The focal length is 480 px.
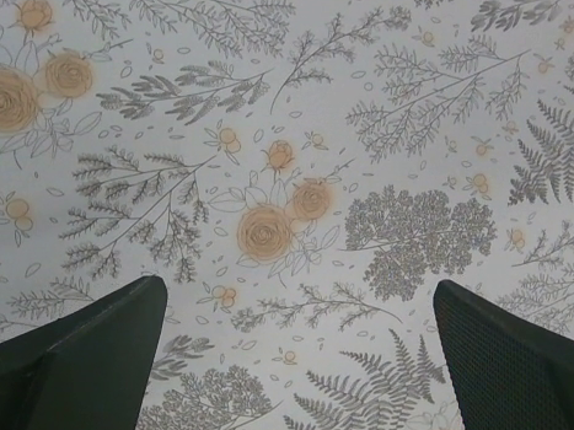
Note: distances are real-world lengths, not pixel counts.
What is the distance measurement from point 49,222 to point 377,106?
23.8cm

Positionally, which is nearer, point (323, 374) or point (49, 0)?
point (49, 0)

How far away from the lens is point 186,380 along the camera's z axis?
334 mm

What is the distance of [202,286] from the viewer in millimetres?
333

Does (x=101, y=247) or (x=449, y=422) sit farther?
(x=449, y=422)

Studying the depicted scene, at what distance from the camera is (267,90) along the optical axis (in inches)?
13.19

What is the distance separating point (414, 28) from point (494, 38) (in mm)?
70

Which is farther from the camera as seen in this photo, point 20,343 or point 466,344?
point 466,344

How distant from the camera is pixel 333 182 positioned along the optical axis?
351 millimetres

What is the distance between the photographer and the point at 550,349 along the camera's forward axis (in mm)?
87

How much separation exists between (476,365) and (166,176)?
253 millimetres

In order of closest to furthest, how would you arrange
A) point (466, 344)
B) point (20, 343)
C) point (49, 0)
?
point (20, 343), point (466, 344), point (49, 0)

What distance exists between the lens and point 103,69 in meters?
0.309

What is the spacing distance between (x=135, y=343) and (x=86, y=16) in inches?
9.91

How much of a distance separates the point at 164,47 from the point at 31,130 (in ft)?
0.320

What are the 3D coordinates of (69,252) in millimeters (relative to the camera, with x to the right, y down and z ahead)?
(-139, 24, 310)

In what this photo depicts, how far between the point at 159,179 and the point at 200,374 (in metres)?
0.138

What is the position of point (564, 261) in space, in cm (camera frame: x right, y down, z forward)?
(24.2, 4.0, 40.9)

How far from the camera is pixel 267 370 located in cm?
34.8

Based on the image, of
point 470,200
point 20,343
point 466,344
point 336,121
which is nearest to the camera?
point 20,343

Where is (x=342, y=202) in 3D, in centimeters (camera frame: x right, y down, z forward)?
(4.1, -0.9, 35.4)

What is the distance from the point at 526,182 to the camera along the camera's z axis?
39.3 cm

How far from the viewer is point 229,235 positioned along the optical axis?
0.335m
